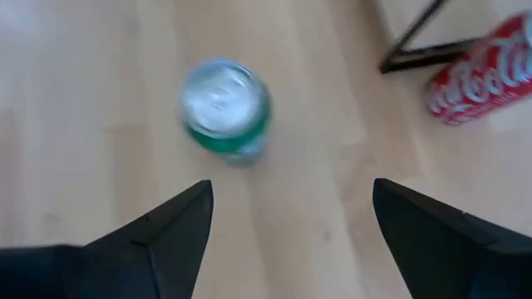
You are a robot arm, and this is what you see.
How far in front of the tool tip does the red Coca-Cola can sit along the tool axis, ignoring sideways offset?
13.7 centimetres
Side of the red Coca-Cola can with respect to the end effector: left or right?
right
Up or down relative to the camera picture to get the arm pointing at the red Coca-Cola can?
up
